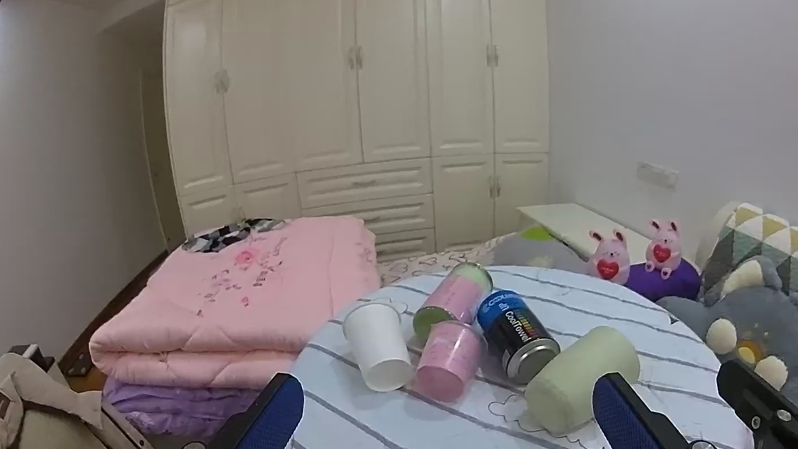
Suppose the CoolTowel can seen at column 515, row 335 was accidentally set down in the white paper cup's spot. To return it, should it go left or right in this view?
=> Right
For an arm entering from the right edge of the camera's view, which of the white paper cup or the CoolTowel can seen at column 515, row 335 is first in line?
=> The CoolTowel can
